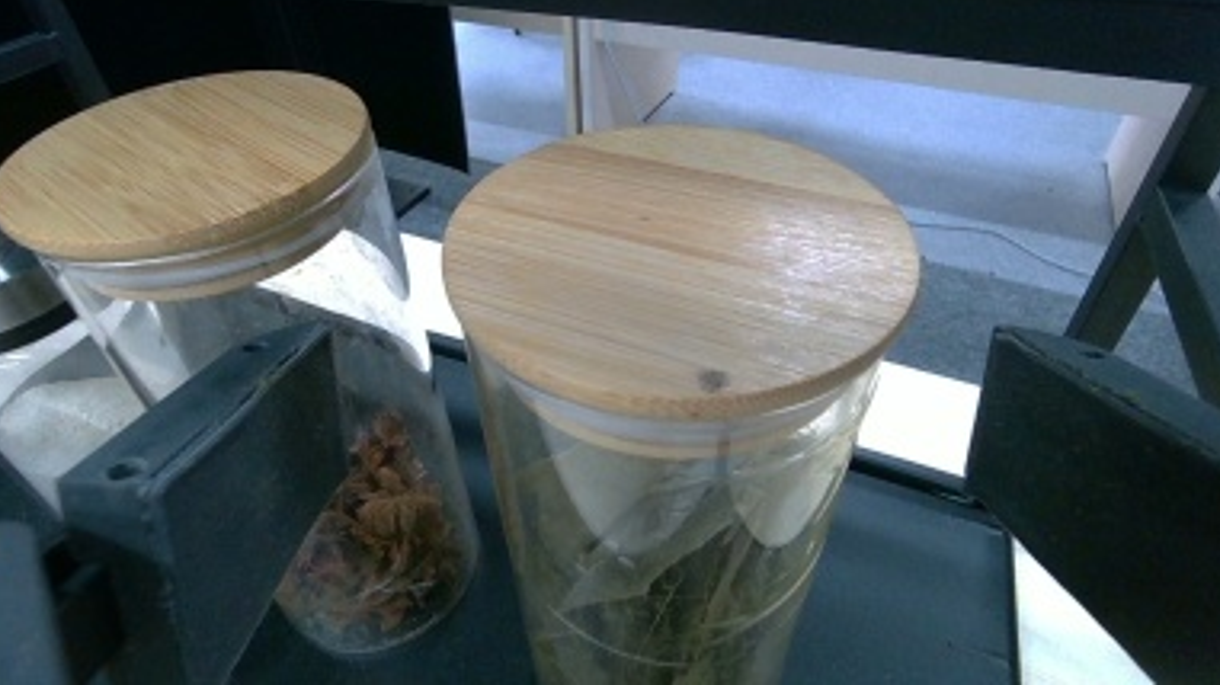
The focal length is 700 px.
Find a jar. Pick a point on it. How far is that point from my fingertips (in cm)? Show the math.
Where the fingertips would meet: at (643, 342), depth ≈ 11.2 cm
Jar: at (196, 203), depth ≈ 11.8 cm
Ahead = object depth - fingertip depth = 11.8 - 11.2 = 0.6 cm
Right of the fingertips ≈ -7.6 cm
Down from the fingertips ≈ -2.3 cm
Straight-line distance = √(ahead² + right² + down²) = √(0.6² + (-7.6)² + (-2.3)²) = 8.0 cm
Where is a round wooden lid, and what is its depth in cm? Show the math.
Pixel: (680, 264)
Opposite edges: (446, 273), (917, 273)
Size in the image = 917 - 446 = 471 px
Physical size ≈ 6.3 cm
Depth = focal length · physical size / size in the image = 700 · 6.3 / 471 = 9.4 cm
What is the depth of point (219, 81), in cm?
15.6
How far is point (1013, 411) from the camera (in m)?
0.086
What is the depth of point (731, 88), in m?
2.105
